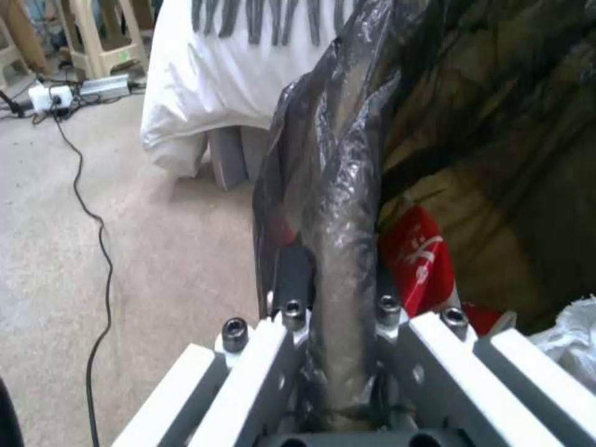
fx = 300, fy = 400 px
Q1. What distance separates the spot at x=31, y=35 from the camera?
A1. 204.3 centimetres

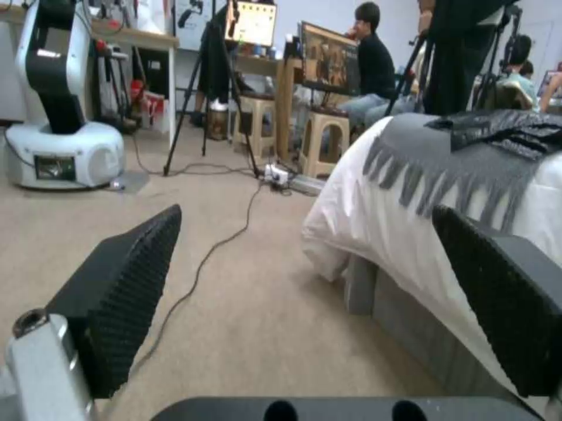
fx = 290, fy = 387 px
Q2. What distance separates the spot at x=187, y=69 from the camera?
A2. 366.1 centimetres

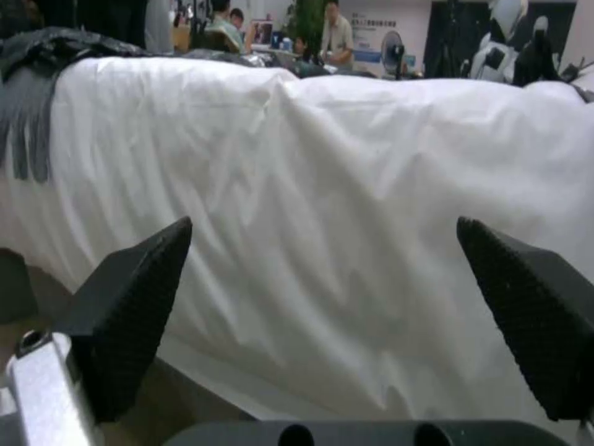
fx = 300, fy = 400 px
Q3. What distance separates the spot at x=72, y=135 from the camera?
A3. 40.8 centimetres

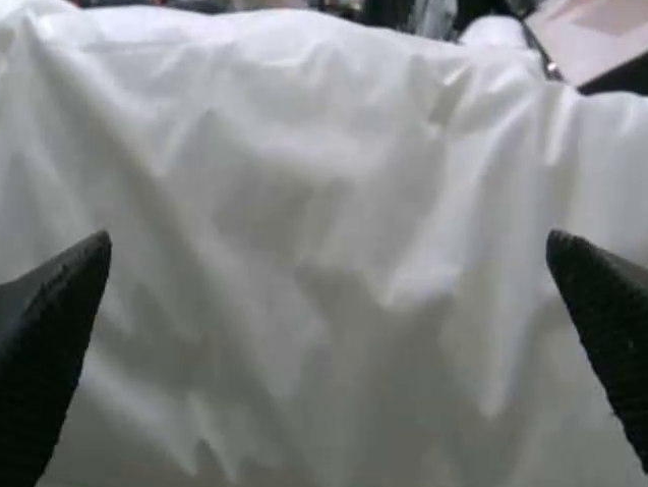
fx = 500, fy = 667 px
Q4. What distance separates the spot at x=346, y=217 from the camera?
A4. 25.6 centimetres

